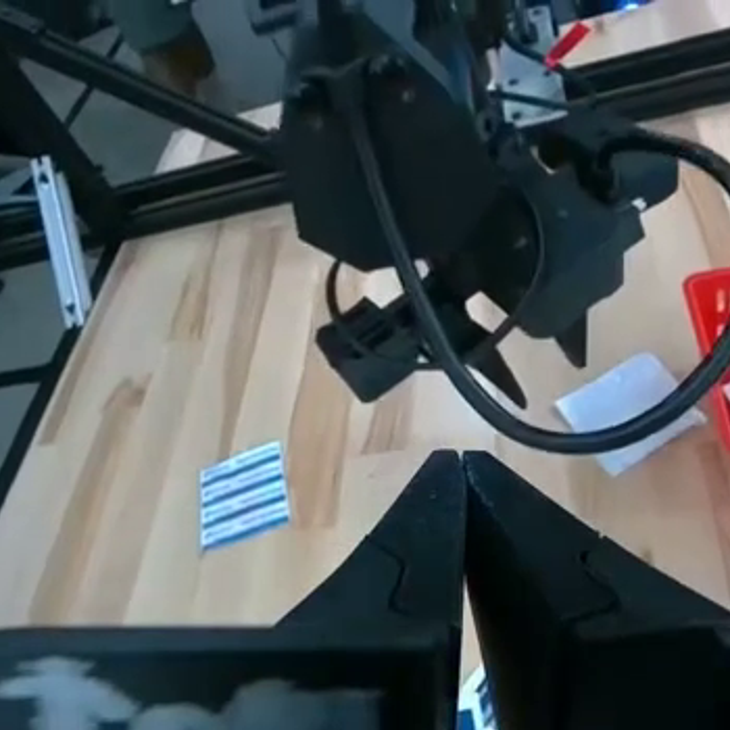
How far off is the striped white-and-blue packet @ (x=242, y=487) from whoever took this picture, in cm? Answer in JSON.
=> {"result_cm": 44.7}
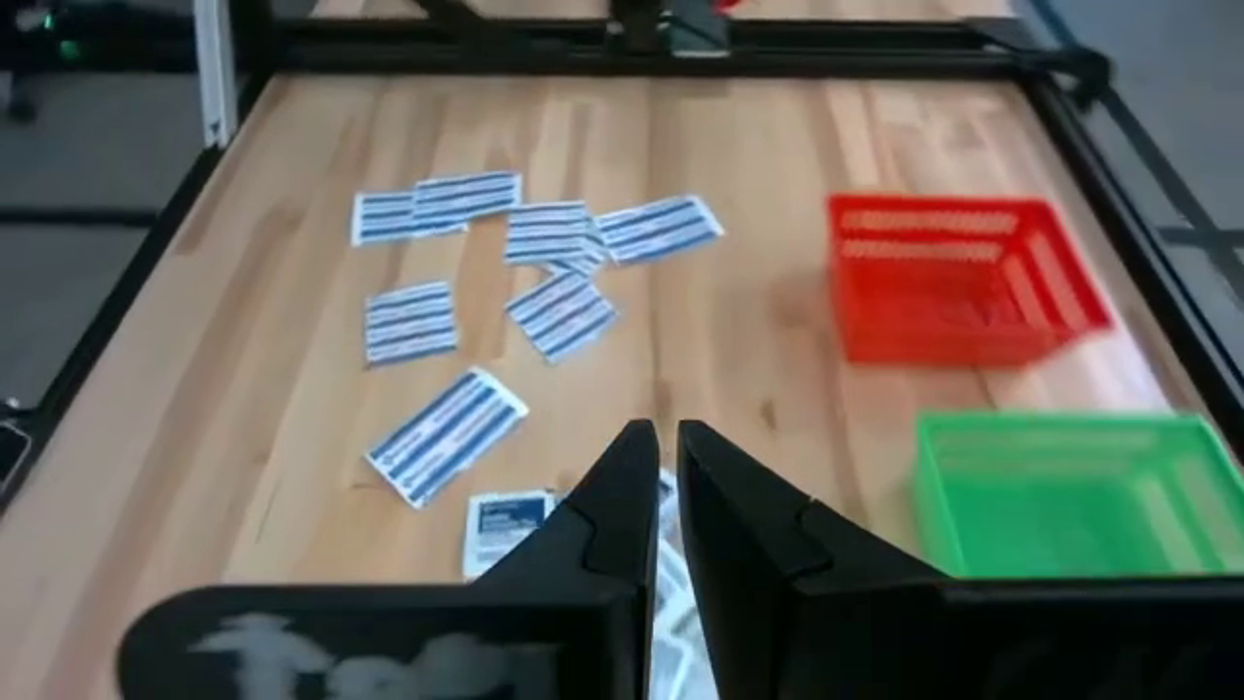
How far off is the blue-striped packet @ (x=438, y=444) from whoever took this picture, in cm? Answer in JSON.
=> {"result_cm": 38.8}
